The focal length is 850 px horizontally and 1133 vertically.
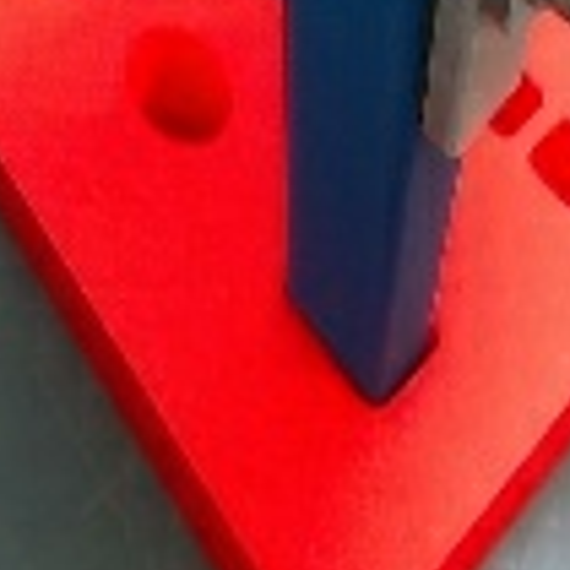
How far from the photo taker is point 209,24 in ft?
0.826

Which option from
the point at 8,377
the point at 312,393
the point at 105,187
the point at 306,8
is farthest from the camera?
the point at 8,377

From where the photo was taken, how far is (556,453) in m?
0.224

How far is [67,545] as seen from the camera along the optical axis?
239 mm

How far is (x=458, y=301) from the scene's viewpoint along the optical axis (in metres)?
0.213

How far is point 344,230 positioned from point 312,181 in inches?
0.40

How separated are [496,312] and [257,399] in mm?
61

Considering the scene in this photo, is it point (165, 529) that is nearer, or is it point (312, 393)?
point (312, 393)

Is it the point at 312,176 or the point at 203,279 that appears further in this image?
the point at 203,279

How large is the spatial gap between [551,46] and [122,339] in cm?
14.0

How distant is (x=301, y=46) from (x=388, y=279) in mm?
41

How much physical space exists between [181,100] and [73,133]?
0.138 feet

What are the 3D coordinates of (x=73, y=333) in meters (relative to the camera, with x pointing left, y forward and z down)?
(0.063, 0.261, 0.011)

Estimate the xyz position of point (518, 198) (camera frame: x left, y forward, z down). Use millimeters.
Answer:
(-63, 225, -18)

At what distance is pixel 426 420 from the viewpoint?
0.657ft

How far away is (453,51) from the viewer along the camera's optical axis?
0.413 feet

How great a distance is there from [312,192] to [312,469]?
0.049m

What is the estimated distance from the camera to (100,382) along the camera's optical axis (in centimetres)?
25.8

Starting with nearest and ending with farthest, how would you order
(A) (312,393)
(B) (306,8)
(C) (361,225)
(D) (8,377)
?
(B) (306,8)
(C) (361,225)
(A) (312,393)
(D) (8,377)

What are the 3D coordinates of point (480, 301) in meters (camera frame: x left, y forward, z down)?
(-0.049, 0.212, 0.003)

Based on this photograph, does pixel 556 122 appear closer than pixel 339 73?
No

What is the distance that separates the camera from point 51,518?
242mm

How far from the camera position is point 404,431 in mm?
199
